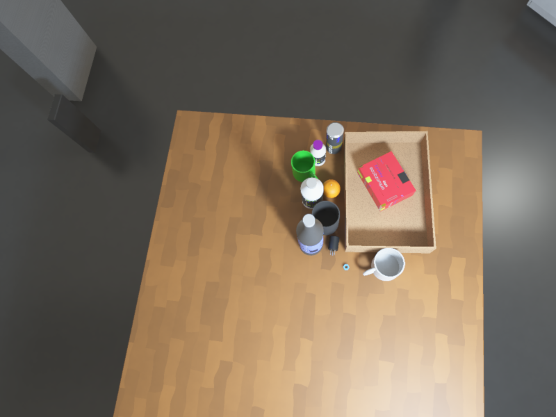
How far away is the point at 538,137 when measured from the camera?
2.218 m

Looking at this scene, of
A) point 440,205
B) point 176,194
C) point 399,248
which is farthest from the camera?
point 176,194

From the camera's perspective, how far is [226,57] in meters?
2.537

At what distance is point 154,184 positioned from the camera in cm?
234.5

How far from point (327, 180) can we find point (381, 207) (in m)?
0.192

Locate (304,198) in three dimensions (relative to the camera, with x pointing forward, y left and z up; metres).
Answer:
(1.307, -0.083, 0.031)

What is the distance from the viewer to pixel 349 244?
134.4 cm

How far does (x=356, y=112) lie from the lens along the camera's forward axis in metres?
2.356

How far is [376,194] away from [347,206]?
104mm

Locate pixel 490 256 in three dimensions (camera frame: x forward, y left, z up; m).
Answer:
(2.071, -1.038, -0.236)

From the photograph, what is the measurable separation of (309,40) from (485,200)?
1341mm

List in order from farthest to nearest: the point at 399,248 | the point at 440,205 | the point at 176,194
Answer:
the point at 176,194
the point at 440,205
the point at 399,248

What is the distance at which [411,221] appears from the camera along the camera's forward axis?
1346mm

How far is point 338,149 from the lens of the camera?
1.411m

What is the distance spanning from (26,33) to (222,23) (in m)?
1.080

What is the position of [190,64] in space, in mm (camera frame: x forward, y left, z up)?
(2544, 524, 862)

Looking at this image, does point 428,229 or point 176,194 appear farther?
point 176,194

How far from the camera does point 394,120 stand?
2.321 m

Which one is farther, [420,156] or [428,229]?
[420,156]

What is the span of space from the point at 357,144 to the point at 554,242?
1.302 m

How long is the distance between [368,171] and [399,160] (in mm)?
137

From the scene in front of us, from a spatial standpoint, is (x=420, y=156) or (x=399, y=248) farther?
(x=420, y=156)

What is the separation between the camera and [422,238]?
52.29 inches
